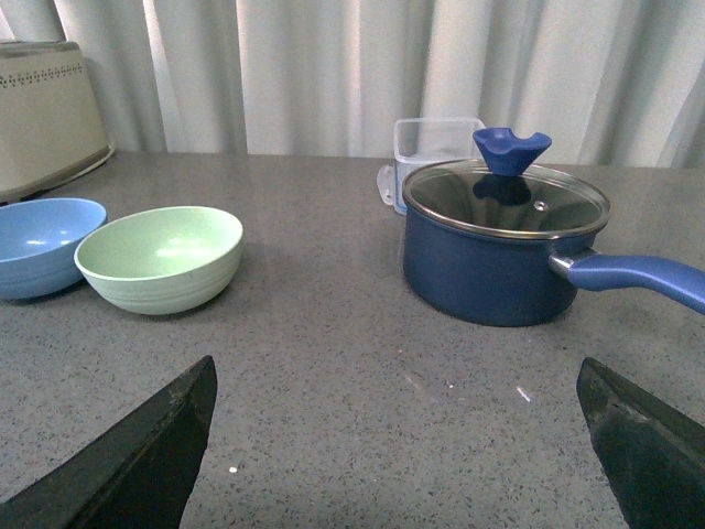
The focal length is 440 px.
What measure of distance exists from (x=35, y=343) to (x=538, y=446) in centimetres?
37.9

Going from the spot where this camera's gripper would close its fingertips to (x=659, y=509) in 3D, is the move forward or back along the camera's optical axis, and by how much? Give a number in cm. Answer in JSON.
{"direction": "back", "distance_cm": 2.3}

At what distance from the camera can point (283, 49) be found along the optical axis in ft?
2.30

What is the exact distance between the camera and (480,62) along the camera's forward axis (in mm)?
679

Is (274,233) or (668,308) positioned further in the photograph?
(274,233)

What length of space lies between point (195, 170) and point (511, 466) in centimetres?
64.6

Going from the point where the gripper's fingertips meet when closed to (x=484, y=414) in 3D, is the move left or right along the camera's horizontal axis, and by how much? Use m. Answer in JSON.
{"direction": "right", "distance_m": 0.078}

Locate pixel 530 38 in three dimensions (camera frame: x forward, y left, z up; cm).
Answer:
(67.3, -27.4, 35.9)

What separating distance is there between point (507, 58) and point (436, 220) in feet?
1.61

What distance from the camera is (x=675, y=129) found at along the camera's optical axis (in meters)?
0.70

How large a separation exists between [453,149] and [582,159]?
0.23 metres

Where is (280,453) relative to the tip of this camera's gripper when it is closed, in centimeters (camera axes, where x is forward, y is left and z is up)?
(16.1, 5.1, -8.7)

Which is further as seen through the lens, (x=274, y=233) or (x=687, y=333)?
(x=274, y=233)

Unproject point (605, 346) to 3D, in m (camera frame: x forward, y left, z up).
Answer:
(0.346, -0.201, -0.061)

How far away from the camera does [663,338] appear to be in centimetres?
35.4

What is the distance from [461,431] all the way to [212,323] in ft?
0.71

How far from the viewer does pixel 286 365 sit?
32.6cm

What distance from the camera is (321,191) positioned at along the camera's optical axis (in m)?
0.64

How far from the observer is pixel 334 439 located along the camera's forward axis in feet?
0.89

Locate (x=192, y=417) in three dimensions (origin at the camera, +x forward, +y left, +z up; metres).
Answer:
(0.086, 0.032, -0.029)

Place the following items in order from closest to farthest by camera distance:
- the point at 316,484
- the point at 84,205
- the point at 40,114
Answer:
the point at 316,484
the point at 84,205
the point at 40,114

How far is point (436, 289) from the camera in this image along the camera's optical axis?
1.235 feet

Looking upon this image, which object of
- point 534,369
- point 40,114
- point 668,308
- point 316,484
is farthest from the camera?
point 40,114

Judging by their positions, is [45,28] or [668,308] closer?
[668,308]

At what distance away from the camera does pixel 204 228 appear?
438mm

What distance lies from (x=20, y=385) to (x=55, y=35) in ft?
2.21

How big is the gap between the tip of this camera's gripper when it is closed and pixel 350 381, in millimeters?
219
